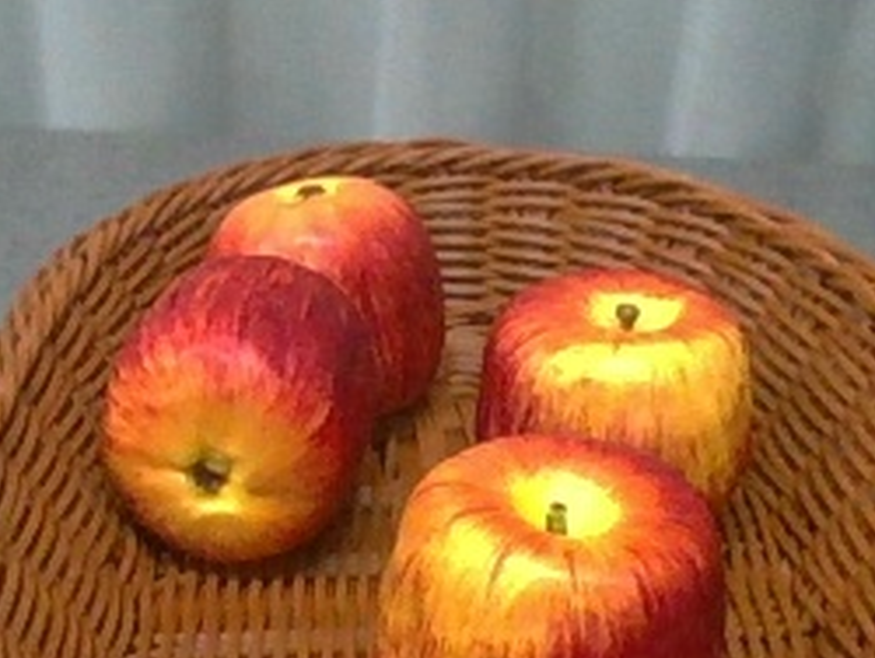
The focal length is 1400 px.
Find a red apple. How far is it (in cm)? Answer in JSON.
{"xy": [344, 229], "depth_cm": 37.5}
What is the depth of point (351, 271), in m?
0.370
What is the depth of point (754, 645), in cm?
33.0
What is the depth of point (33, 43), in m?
0.693
